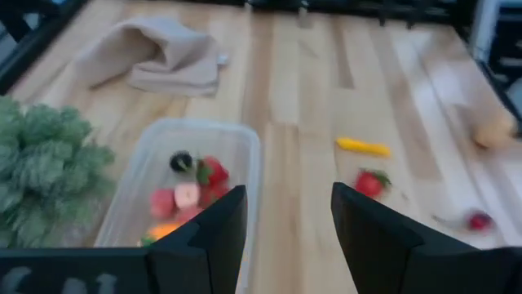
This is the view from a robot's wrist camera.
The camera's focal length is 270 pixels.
For the red strawberry seen at x=372, y=182 to get to the tupperware, it must be dragged across the image to the left.
The horizontal direction the pink fruit seen at x=161, y=197 must move in the image to reach the red strawberry seen at x=372, y=182 is right.
